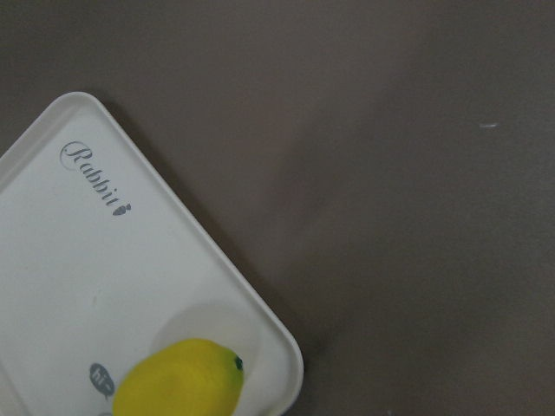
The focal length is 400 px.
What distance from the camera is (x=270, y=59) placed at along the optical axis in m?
0.30

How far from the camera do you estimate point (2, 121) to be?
36.4 cm

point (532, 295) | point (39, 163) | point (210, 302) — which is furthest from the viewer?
point (39, 163)

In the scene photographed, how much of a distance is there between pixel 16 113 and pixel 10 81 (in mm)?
32

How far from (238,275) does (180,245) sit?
2.23 inches

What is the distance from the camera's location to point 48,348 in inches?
12.69

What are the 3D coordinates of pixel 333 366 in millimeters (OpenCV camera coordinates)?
(37, 107, 268)

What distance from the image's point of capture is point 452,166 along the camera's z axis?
0.867 feet

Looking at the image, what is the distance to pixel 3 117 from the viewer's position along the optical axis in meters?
0.36

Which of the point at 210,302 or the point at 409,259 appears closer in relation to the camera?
the point at 409,259

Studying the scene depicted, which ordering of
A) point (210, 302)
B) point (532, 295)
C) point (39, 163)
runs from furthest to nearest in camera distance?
point (39, 163), point (210, 302), point (532, 295)

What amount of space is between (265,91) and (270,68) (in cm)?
1.8

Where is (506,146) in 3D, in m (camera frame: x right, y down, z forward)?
(0.146, -0.039, 0.258)

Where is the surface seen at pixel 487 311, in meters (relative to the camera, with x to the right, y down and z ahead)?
(0.130, 0.065, 0.249)

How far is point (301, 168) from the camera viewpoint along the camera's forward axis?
29.0 cm

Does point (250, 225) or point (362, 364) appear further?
point (250, 225)

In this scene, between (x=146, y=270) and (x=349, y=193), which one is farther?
(x=146, y=270)

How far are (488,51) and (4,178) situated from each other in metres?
0.40

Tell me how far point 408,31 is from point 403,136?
0.249 ft

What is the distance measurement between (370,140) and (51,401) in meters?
0.32

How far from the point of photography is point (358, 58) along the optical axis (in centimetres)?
28.8

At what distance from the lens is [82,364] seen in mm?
313

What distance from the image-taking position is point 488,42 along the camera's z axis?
26.8 centimetres
